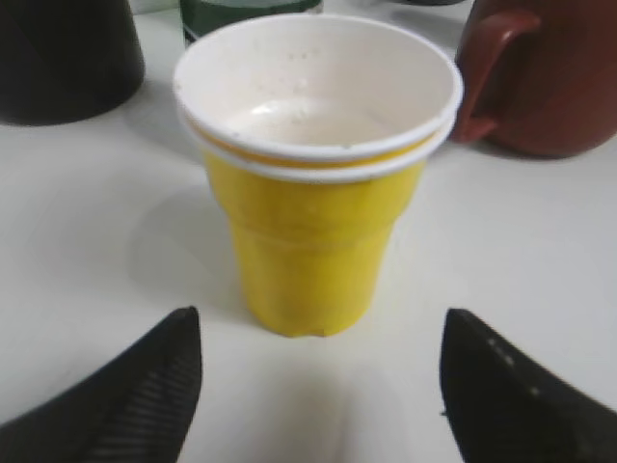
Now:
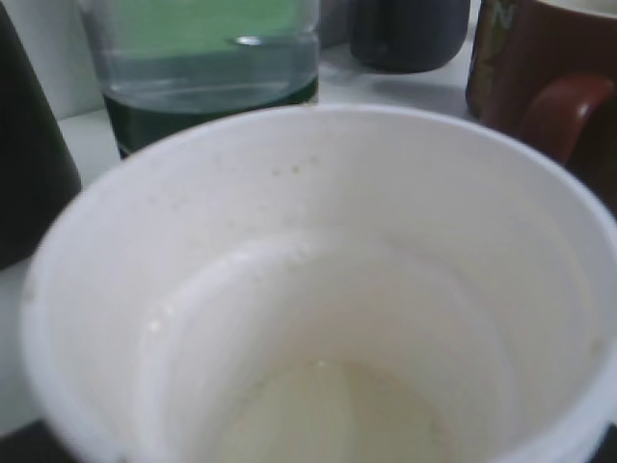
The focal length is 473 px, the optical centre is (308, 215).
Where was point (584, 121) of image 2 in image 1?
[506, 43]
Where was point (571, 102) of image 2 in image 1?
[500, 29]
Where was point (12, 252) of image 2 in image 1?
[101, 106]
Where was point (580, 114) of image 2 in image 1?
[504, 38]
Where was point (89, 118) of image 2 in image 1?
[153, 17]
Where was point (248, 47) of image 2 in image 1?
out of view
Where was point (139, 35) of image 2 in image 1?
out of view
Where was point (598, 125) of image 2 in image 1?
[525, 51]
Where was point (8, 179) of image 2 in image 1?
[102, 52]
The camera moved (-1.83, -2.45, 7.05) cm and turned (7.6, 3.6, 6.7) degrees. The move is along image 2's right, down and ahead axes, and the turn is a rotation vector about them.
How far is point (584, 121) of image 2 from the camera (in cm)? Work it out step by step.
In image 1: (506, 43)
Lens distortion: small
With the camera's turn undone = (506, 43) rotated by (-7.6, -3.6, -6.7) degrees = (448, 95)
Shift in x = 448 - 584 = -136 px
Pixels from centre = 448 - 308 = 140 px
Depth = (focal length * move right - pixels from centre * move ahead) / shift = (473 * (-1.83) - 140 * 7.05) / (-136) = (-865.59 - 987) / (-136) = -1852.59 / (-136) = 13.6 cm
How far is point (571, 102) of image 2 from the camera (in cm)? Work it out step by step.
In image 1: (500, 29)
Lens distortion: small
With the camera's turn undone = (500, 29) rotated by (-7.6, -3.6, -6.7) degrees = (441, 83)
Shift in x = 441 - 571 = -130 px
Pixels from centre = 441 - 308 = 133 px
Depth = (focal length * move right - pixels from centre * move ahead) / shift = (473 * (-1.83) - 133 * 7.05) / (-130) = (-865.59 - 937.65) / (-130) = -1803.24 / (-130) = 13.9 cm
